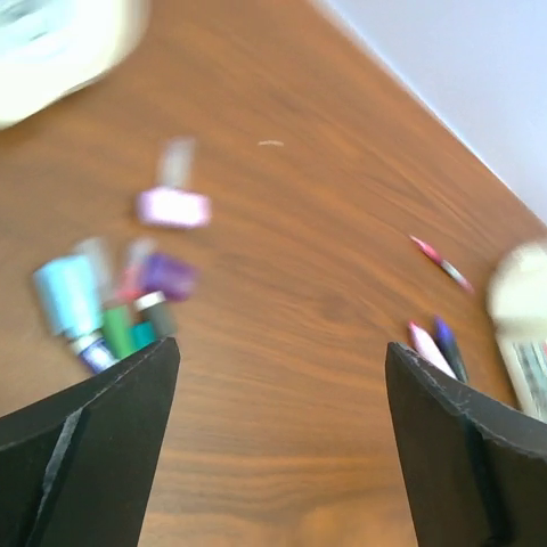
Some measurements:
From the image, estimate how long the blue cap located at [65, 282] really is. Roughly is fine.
Around 2 inches.
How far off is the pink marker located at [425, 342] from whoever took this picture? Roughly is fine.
Around 19 inches.
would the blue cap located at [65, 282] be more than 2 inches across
No.
